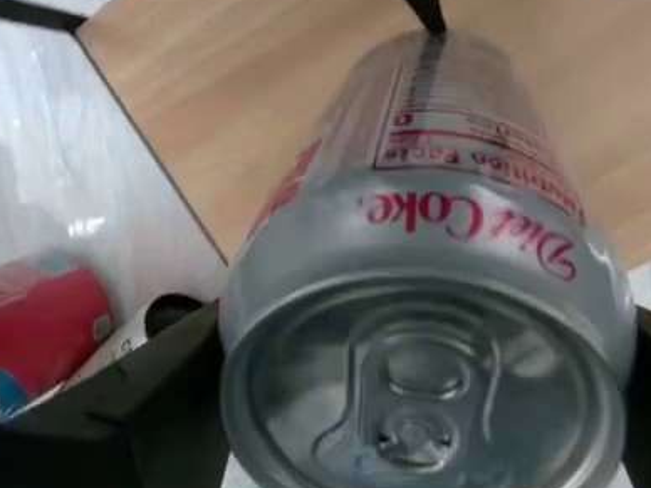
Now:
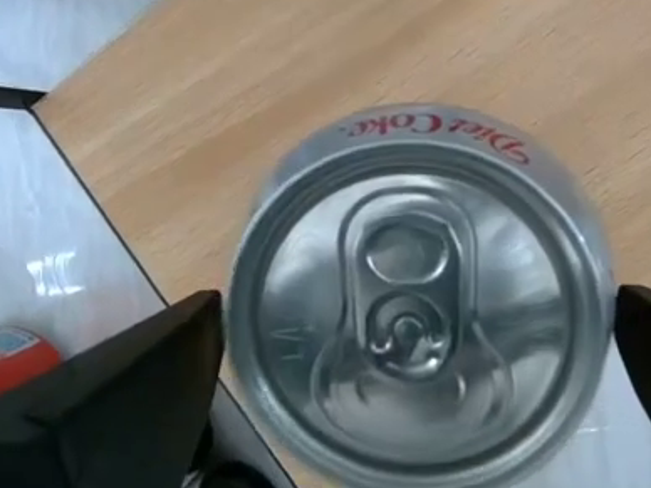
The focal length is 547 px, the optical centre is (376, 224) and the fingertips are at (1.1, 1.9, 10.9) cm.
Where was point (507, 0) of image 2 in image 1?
out of view
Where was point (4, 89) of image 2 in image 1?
[48, 11]
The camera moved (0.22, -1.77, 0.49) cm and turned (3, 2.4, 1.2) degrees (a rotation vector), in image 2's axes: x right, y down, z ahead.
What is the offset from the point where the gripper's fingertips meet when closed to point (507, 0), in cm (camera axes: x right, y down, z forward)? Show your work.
Same point in image 1: out of view, so can't triangulate
Depth ≈ 17.8 cm
Right of the camera = (x - centre x) * depth / focal length = (507 - 376) * 17.8 / 547 = 4.3 cm
Down from the camera = (y - centre y) * depth / focal length = (0 - 224) * 17.8 / 547 = -7.3 cm
From the fingertips = (right, down, depth) - fingertips = (4.3, -7.3, 17.8) - (1.1, 1.9, 10.9) = (3.2, -9.2, 6.9) cm
Is that point where the fingertips would close? no
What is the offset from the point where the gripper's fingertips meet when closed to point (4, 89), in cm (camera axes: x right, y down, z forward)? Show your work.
Same point in image 1: (48, 11)
Lens distortion: small
Corrected for the turn = (48, 11) rotated by (-3, -2.4, -1.2) degrees = (18, 45)
Parallax in y = 45 - 89 = -44 px
Pixels from centre = 45 - 224 = -179 px
Depth = (focal length * move down - pixels from centre * move ahead) / parallax = (547 * (-1.77) - (-179) * 0.49) / (-44) = (-968.19 - (-87.71)) / (-44) = -880.48 / (-44) = 20.0 cm
Right of the camera ≈ -13.8 cm
Down from the camera ≈ -5.0 cm
From the fingertips = (right, down, depth) - fingertips = (-13.8, -5.0, 20.0) - (1.1, 1.9, 10.9) = (-14.9, -6.9, 9.1) cm
Is that point where the fingertips would close? no
